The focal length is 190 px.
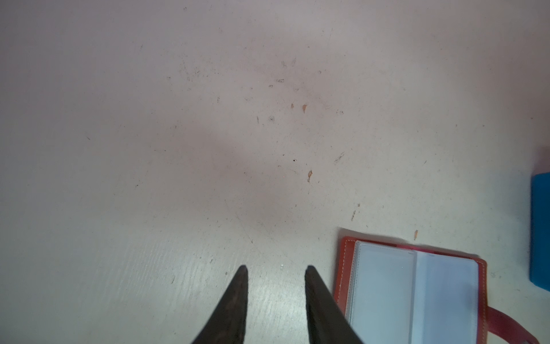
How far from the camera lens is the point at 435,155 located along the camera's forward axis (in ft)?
0.679

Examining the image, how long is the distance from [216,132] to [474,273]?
0.940 feet

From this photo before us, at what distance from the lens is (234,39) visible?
192 millimetres

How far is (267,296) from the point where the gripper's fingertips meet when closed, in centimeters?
9.4

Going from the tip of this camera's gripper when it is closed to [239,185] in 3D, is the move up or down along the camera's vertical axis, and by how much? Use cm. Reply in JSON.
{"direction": "up", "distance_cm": 3.7}

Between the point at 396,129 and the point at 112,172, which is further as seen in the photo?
the point at 396,129

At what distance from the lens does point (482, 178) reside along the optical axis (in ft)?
0.694

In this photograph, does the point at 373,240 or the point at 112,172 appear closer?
the point at 112,172

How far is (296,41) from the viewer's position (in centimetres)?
20.1

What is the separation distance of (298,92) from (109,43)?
18.1cm

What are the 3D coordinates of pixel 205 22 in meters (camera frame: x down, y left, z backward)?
(-0.136, 0.071, -0.190)

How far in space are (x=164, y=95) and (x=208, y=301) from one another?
175 millimetres

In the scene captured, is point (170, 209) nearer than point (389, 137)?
Yes

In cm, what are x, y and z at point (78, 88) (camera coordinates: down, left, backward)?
(-6.6, 17.4, -16.9)

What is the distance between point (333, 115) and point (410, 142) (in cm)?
8.8

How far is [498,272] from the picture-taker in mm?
201

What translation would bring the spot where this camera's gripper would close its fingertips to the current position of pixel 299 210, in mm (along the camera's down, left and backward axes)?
(-15, -22, -88)

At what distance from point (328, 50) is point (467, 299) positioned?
271 millimetres

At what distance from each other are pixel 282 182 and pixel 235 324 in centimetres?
12.4

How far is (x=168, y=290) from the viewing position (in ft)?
0.526

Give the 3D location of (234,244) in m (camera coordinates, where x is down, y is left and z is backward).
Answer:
(0.062, 0.038, -0.171)

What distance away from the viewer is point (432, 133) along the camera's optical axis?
0.210 metres

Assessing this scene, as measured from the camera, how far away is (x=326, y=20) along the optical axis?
20.8 cm

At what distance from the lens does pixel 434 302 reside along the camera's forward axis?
0.182m

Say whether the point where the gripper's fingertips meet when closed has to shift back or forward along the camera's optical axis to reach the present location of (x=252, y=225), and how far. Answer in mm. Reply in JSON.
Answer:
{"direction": "forward", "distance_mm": 81}
